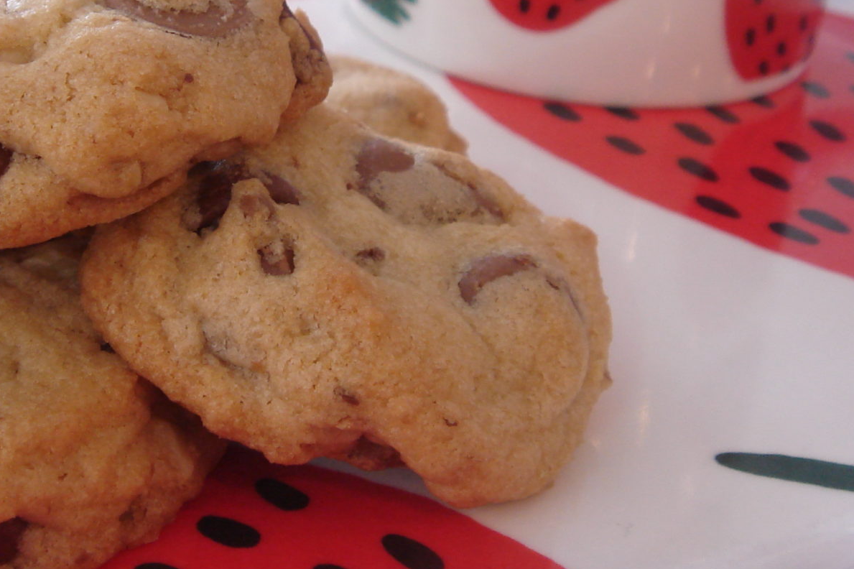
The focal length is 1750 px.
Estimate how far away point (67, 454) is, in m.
0.175
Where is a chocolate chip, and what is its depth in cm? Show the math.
Pixel: (184, 16)
Edge pixels: (102, 3), (251, 17)
Size in the image = √((251 - 102)² + (17 - 3)²) = 150 px
Real size ≈ 1.5 cm
Depth = focal length · real size / size in the image = 1750 · 1.5 / 150 = 17.5 cm
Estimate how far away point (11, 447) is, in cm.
17.1
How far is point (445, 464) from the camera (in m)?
0.175
